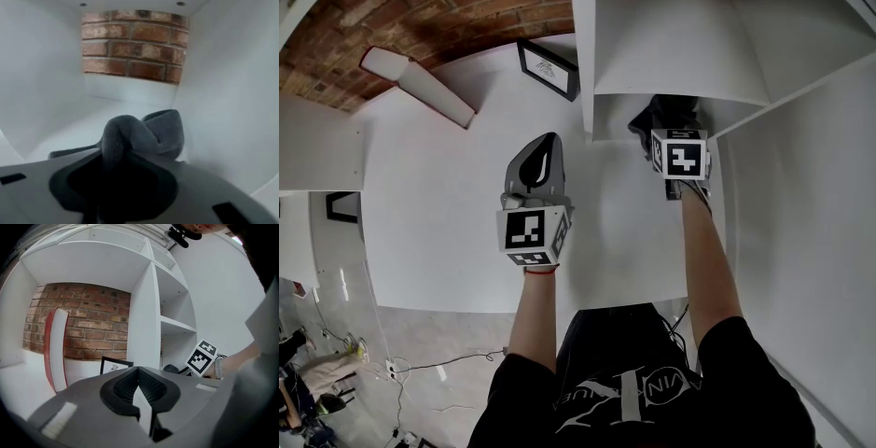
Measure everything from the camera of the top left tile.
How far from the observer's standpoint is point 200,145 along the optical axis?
126mm

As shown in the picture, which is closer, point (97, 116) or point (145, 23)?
point (97, 116)

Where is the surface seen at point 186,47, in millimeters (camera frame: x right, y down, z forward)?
(156, -194, 257)

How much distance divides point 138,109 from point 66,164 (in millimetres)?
205

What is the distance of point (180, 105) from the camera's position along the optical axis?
214 millimetres

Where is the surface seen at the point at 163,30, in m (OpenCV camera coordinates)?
(0.085, -0.240, 0.232)

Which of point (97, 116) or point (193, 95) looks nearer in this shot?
point (193, 95)

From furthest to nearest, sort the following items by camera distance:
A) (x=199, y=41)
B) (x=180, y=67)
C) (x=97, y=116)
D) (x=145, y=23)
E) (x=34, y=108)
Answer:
(x=180, y=67) → (x=145, y=23) → (x=97, y=116) → (x=199, y=41) → (x=34, y=108)

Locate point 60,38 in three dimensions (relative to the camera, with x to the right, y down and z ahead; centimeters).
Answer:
(-14.6, -14.1, 11.1)

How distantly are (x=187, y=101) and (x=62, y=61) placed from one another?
0.872ft

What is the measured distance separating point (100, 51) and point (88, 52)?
44mm

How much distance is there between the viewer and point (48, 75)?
4.52 inches

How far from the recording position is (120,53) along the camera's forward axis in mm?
269

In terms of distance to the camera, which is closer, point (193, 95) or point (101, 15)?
point (193, 95)

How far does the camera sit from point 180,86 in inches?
8.71

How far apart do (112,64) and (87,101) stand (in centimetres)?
15.5

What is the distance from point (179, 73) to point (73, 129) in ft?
1.099

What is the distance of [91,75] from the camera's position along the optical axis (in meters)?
0.231

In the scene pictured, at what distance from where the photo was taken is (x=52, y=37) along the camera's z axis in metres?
0.092

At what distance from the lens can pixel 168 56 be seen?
27.3 centimetres

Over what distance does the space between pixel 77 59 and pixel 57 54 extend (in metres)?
0.066

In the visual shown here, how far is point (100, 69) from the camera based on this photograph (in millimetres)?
297

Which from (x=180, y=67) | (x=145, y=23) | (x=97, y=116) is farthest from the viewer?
(x=180, y=67)
